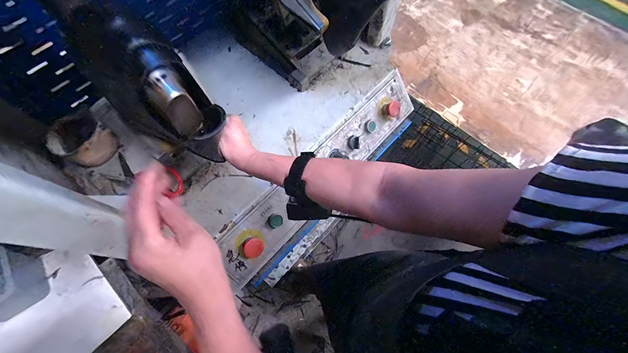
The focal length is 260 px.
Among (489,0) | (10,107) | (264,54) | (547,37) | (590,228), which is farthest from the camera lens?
(489,0)

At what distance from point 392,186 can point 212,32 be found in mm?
611

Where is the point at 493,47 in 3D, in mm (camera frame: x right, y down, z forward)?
(718, -513, 1057)

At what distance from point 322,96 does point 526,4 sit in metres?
1.293

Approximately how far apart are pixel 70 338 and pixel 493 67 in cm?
150.0

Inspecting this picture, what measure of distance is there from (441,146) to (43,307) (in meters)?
1.237

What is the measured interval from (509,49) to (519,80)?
0.172 m

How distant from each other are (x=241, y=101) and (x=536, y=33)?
128.1 cm

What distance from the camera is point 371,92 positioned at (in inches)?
25.72

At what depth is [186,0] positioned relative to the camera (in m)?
0.611

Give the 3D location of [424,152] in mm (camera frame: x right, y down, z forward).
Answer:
(465, -100, 1118)

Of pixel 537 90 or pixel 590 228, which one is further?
pixel 537 90

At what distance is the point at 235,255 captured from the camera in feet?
1.749

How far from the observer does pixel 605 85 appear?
968 mm

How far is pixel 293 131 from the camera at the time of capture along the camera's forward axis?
596 millimetres

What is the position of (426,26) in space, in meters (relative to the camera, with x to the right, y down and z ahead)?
(0.469, -0.621, 1.099)

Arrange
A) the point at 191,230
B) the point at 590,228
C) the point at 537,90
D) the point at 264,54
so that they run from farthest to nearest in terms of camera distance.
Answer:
1. the point at 537,90
2. the point at 264,54
3. the point at 191,230
4. the point at 590,228

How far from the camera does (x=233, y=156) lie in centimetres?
41.7

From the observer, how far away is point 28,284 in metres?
0.553

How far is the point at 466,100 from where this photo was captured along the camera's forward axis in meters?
0.914

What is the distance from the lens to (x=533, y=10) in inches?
46.35

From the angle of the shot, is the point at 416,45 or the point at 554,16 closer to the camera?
the point at 416,45

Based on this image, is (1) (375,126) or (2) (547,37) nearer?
(1) (375,126)
